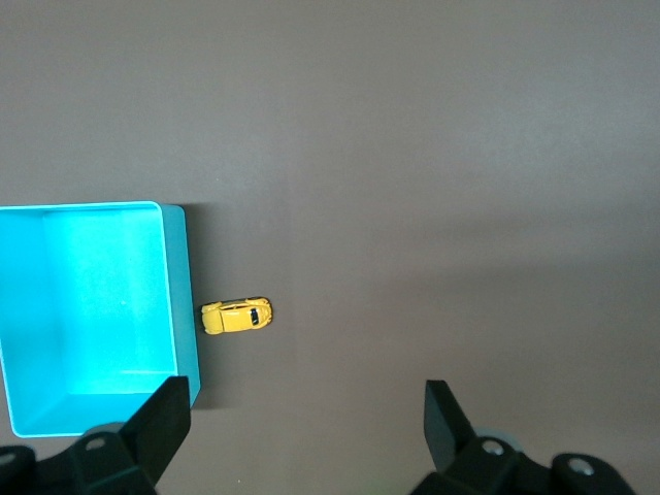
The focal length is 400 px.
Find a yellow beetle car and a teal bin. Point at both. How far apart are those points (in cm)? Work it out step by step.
Yellow beetle car: at (236, 315), depth ~ 60.0 cm
Teal bin: at (186, 300), depth ~ 59.3 cm
Offset across the image ~ 7.7 cm
Depth offset = 60.0 - 59.3 = 0.7 cm
Total distance = sqrt(offset across the image**2 + depth offset**2) = sqrt(7.7**2 + 0.7**2) = 7.7 cm
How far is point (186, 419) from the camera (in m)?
0.149
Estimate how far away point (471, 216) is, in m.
0.600
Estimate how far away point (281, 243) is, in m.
0.610
